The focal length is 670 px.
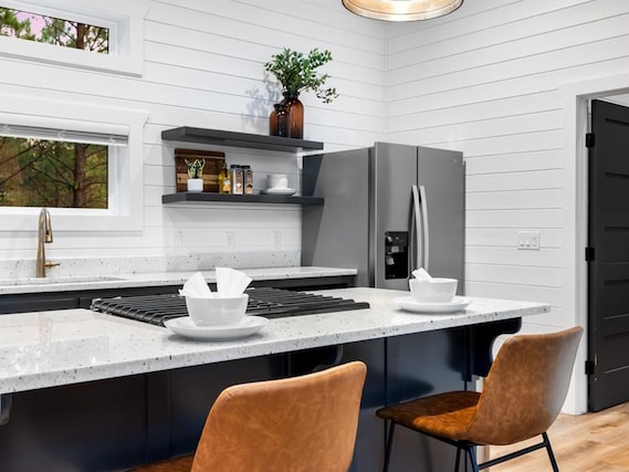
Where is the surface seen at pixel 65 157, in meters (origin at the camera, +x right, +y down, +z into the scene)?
(-1.49, -0.47, 4.03)

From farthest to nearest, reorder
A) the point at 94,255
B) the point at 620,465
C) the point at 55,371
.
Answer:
the point at 94,255 > the point at 620,465 > the point at 55,371

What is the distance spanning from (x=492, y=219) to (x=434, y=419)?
2.95 m

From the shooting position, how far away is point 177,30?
14.2 ft

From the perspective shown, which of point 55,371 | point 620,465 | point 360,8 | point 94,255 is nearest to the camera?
point 55,371

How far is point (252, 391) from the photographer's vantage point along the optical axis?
1275 millimetres

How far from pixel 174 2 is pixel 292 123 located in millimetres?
1087

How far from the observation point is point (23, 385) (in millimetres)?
1198

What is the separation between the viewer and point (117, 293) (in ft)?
11.0

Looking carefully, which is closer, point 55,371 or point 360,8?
point 55,371

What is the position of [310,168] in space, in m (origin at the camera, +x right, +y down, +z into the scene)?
(-0.03, -0.50, 4.93)

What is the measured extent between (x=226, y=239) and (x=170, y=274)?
712mm

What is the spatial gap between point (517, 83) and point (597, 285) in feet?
4.79

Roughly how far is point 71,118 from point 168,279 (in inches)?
43.8

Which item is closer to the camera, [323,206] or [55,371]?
[55,371]

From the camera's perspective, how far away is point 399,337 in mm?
2262

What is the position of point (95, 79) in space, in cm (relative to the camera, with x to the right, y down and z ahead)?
(-129, -93, 396)

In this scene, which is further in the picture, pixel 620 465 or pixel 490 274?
pixel 490 274

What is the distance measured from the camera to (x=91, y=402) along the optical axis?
159 cm

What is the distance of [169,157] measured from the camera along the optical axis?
4314mm

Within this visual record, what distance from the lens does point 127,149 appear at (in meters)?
4.12

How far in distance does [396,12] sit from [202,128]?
6.37 feet

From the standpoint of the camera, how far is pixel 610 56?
13.4ft
